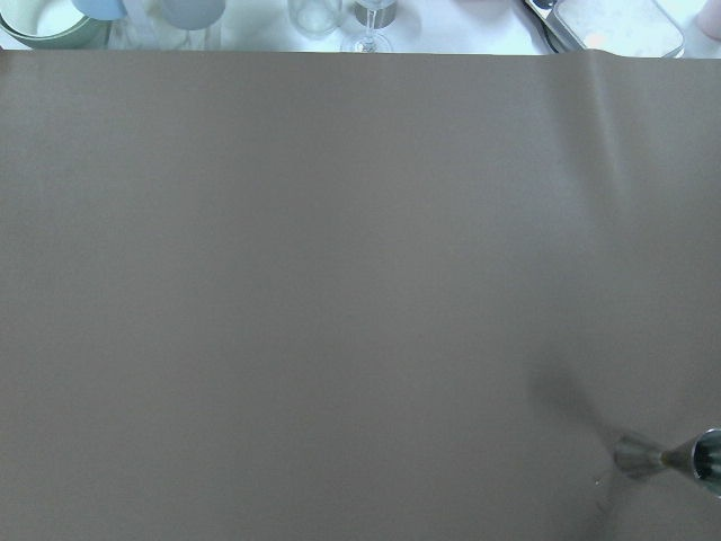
the jigger at [677, 457] depth (from camera):
0.440 metres
lens-to-spot at [232, 250] distance:
0.513 metres
measured distance the jigger at [677, 457] to the spot at [372, 315]:
0.288 metres
depth at the spot at [133, 347]:
0.481 metres
